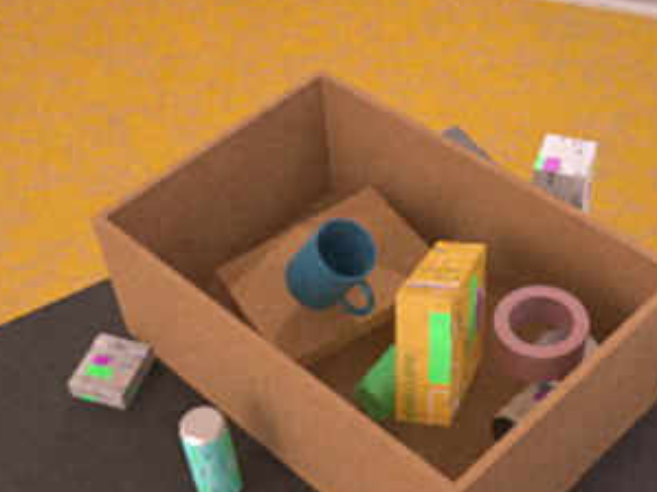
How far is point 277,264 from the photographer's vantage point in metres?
1.50

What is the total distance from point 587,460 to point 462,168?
40.0cm

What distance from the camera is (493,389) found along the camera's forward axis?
140.3 centimetres

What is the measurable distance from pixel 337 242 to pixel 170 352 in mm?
264

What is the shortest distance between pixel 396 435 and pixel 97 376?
40.2cm

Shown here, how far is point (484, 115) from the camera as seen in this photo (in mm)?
2872

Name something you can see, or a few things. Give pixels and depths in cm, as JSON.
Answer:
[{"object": "box", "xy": [438, 332], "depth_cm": 117.3}, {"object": "mug", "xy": [341, 258], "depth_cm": 142.7}]

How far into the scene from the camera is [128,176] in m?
2.81

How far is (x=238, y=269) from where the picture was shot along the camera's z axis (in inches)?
59.28

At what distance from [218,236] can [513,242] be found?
0.41 metres

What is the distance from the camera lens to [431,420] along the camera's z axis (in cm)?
120.2

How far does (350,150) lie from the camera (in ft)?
5.23

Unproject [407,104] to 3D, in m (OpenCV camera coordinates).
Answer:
(0.208, -0.372, 2.930)

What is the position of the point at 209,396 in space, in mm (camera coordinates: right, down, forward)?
(-155, 196, 1423)

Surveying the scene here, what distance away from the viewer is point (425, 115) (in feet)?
9.49
